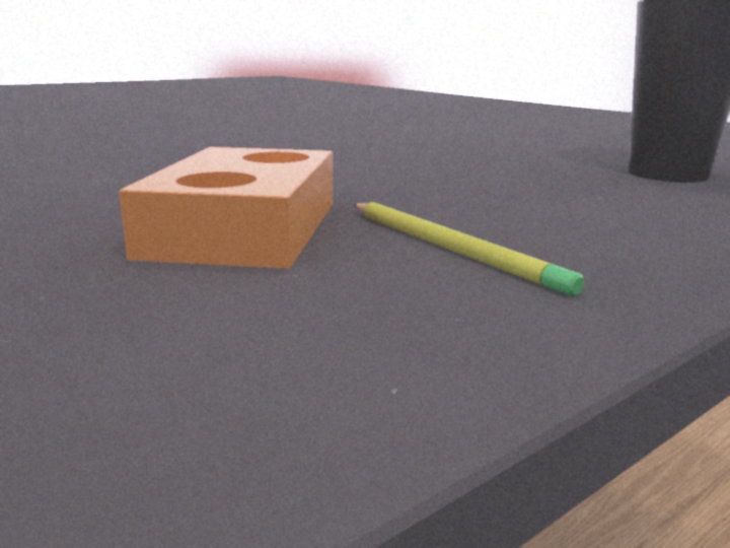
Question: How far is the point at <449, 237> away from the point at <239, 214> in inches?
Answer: 3.4

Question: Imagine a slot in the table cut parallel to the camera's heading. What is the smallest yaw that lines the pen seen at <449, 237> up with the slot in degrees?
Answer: 36

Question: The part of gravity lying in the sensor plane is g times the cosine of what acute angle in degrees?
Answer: 20

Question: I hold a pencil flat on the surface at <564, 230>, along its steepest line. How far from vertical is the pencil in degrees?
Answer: 90

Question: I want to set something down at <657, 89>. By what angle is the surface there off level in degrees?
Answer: 84

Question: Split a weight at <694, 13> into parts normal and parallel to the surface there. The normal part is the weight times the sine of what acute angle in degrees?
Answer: 6

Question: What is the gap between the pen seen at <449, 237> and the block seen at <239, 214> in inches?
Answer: 0.5

